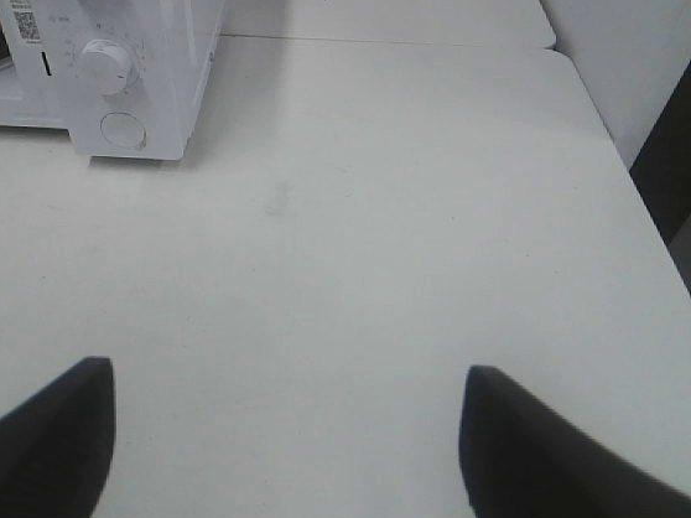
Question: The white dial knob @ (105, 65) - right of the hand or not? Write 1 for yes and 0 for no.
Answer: 0

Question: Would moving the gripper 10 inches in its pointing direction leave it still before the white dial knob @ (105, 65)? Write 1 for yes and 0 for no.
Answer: 1

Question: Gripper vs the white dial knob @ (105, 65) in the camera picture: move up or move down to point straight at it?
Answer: up

